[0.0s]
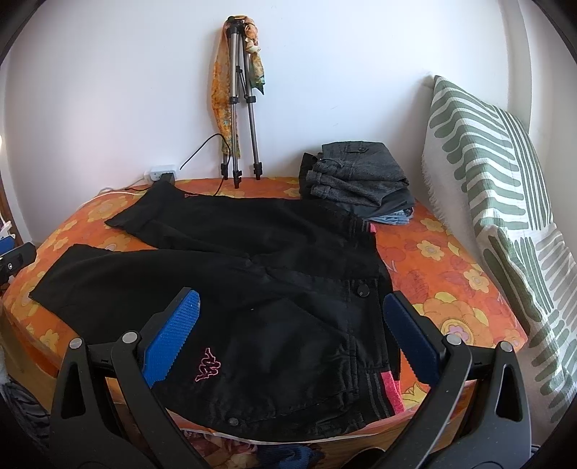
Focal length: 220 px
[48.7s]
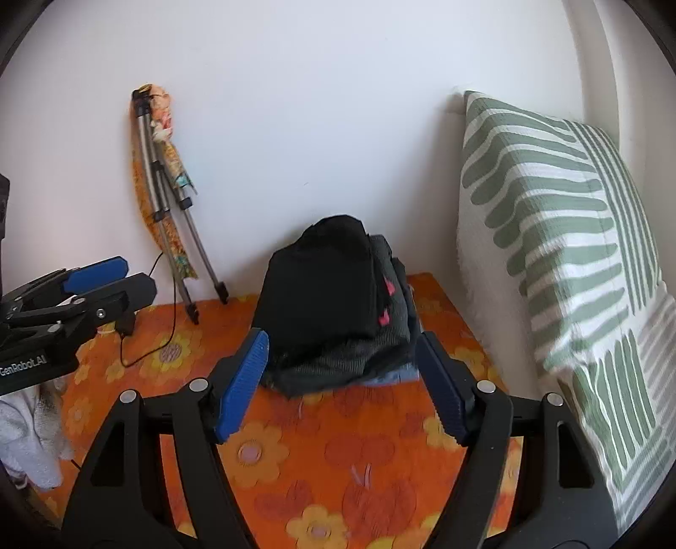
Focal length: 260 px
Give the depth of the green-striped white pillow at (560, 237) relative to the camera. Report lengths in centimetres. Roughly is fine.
29

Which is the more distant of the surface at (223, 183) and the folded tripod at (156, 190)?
surface at (223, 183)

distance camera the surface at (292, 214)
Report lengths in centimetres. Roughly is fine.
50

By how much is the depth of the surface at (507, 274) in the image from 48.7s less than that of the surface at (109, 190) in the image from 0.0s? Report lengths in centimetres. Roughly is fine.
29

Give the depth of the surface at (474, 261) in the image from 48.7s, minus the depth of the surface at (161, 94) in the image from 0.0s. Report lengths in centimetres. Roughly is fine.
-9

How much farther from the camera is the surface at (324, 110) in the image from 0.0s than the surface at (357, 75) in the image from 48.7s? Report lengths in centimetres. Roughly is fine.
20

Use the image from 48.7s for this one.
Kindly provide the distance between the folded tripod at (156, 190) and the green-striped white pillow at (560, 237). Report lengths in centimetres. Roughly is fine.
68

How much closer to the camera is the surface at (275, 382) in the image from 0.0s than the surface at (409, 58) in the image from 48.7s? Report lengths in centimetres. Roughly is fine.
18

